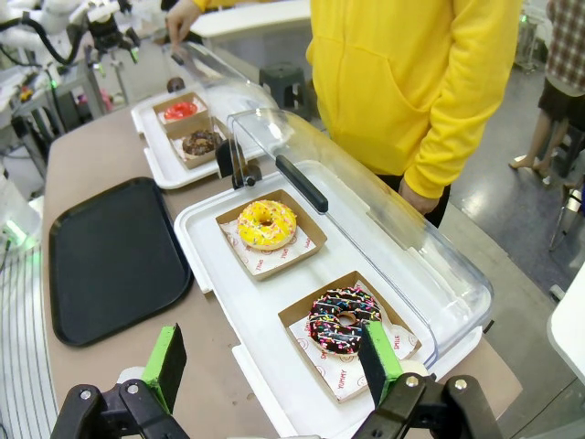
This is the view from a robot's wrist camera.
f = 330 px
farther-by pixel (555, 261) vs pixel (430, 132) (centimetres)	96.5
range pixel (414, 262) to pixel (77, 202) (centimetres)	70.1
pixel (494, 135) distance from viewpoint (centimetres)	231.8
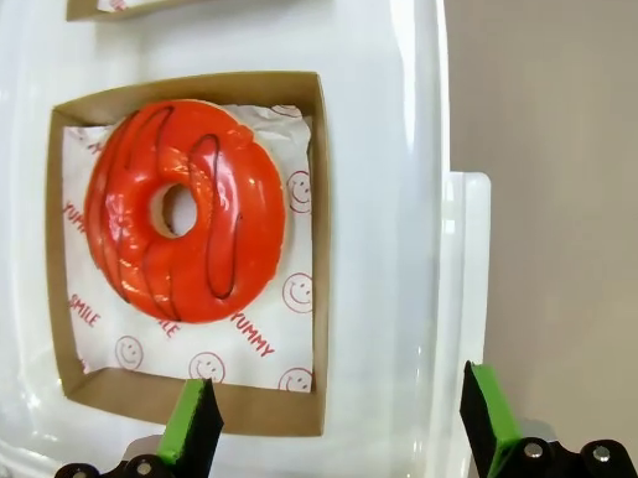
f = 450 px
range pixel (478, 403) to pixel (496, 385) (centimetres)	0.7
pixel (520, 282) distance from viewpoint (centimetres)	18.9
